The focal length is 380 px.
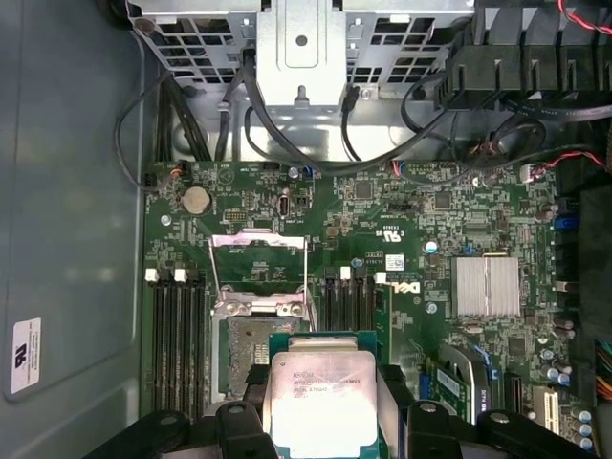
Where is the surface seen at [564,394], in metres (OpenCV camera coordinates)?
(0.185, 0.114, 0.265)

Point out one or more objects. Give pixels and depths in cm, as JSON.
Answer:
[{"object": "cpu cover", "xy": [259, 239], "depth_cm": 27.1}, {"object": "silver heatsink", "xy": [488, 287], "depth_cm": 26.4}]

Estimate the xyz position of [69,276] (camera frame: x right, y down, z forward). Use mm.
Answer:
(-123, 23, 198)

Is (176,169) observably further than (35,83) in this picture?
Yes

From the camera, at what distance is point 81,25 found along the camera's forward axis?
0.677 ft

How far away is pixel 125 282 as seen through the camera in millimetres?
259

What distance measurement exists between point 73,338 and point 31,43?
14.5 centimetres

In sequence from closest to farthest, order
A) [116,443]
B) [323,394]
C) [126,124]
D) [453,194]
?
[116,443] → [323,394] → [126,124] → [453,194]

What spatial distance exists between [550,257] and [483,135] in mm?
103

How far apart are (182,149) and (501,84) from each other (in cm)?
22.6

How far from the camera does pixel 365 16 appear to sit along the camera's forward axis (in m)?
0.211

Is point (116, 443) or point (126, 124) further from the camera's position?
point (126, 124)

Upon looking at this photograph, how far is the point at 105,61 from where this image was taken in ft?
0.761

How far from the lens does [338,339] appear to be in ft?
0.543

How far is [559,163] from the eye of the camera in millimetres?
274

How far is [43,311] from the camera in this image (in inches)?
7.01

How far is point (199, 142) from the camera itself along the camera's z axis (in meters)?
0.295

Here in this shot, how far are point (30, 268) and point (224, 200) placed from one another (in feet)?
0.445
